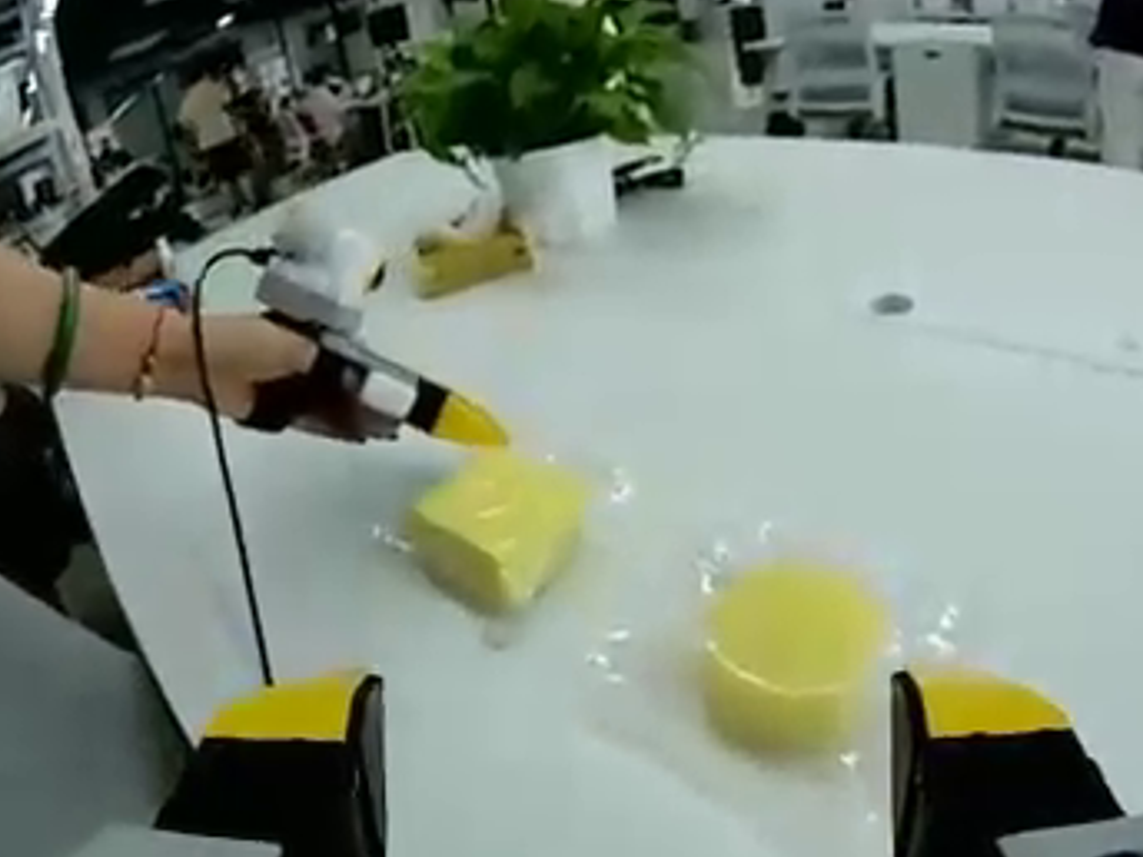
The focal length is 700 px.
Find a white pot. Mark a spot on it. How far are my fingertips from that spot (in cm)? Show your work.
Where the fingertips would meet: pixel (694, 660), depth ≈ 12.8 cm
White pot: pixel (559, 187), depth ≈ 82.0 cm
Forward = object depth − fingertip depth = 82.0 − 12.8 = 69.2 cm
Right of the fingertips ≈ -10.3 cm
Down from the fingertips ≈ -28.0 cm
Total distance = √(forward² + right² + down²) = √(69.2² + (-10.3)² + (-28.0)²) = 75.4 cm
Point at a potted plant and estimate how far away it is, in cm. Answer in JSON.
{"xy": [516, 94], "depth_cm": 67.4}
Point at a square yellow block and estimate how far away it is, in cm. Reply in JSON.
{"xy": [493, 533], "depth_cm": 36.0}
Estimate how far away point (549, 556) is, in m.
0.361
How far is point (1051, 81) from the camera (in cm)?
252.2
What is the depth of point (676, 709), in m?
0.292
